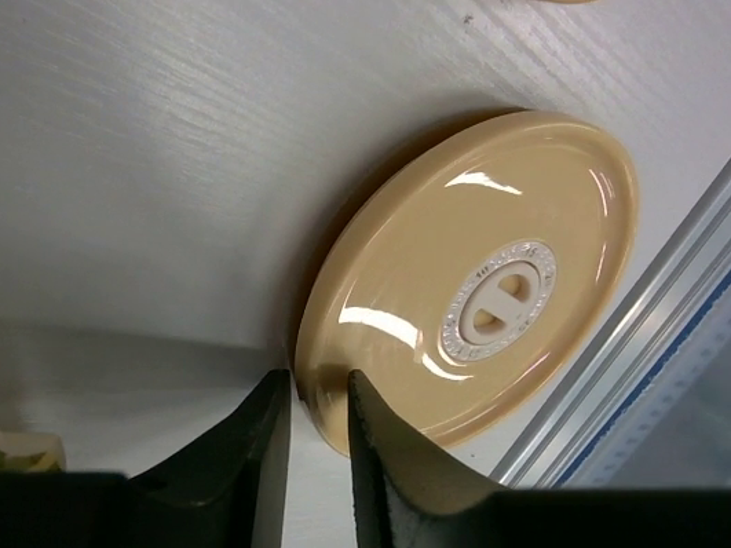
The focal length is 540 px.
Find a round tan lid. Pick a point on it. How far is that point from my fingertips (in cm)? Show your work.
Where the fingertips would meet: at (314, 384), depth ≈ 14.9 cm
Round tan lid: at (459, 289), depth ≈ 15.1 cm
Forward = object depth - fingertip depth = 15.1 - 14.9 = 0.2 cm
Right of the fingertips ≈ 4.0 cm
Down from the fingertips ≈ -2.6 cm
Straight-line distance = √(forward² + right² + down²) = √(0.2² + 4.0² + (-2.6)²) = 4.8 cm
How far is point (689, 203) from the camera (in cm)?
21.1
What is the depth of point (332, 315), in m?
0.131
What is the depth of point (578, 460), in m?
0.310
